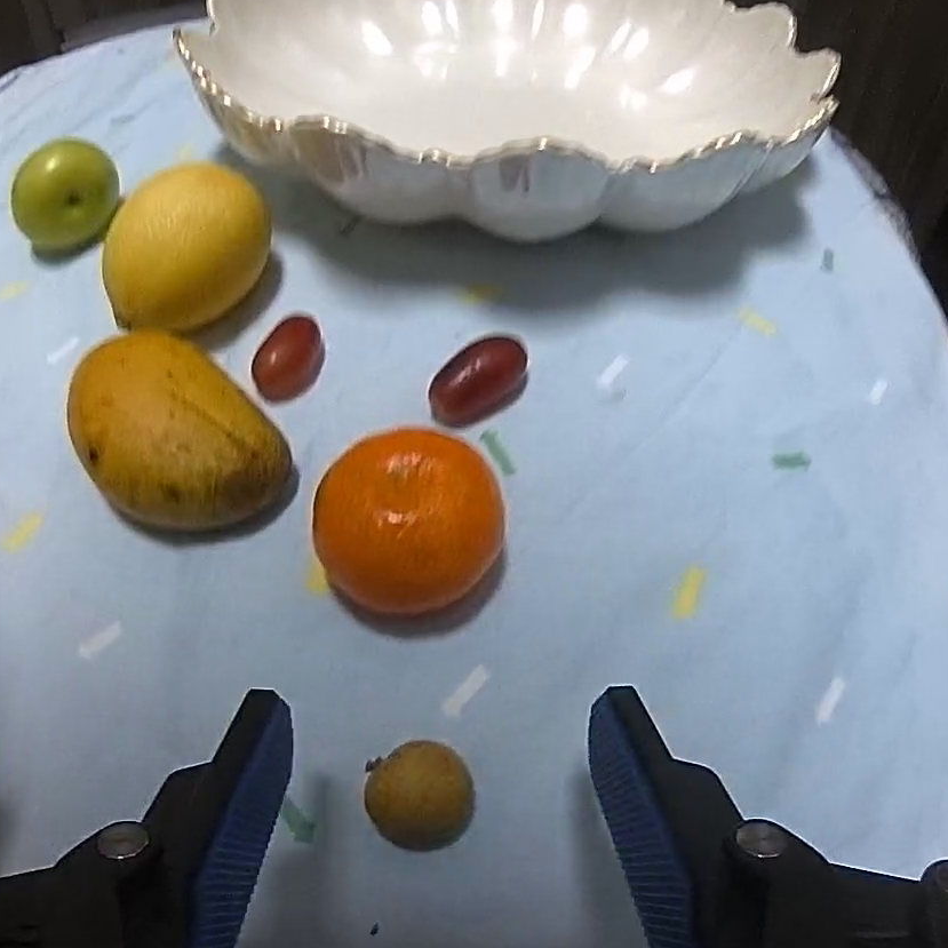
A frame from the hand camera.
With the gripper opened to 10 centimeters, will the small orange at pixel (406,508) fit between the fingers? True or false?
true
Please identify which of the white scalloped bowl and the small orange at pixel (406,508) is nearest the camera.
the small orange
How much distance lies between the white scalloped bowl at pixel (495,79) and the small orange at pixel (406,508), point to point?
28 centimeters
